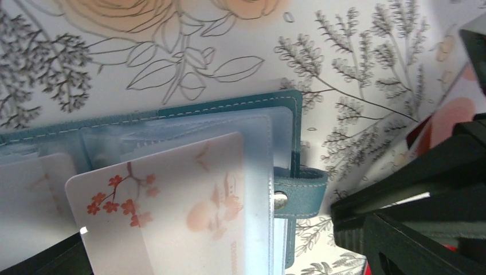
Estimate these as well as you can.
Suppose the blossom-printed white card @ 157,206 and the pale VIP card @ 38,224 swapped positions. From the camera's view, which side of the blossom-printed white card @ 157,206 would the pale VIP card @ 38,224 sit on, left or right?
right
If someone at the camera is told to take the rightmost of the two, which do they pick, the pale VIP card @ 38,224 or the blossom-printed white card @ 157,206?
the blossom-printed white card
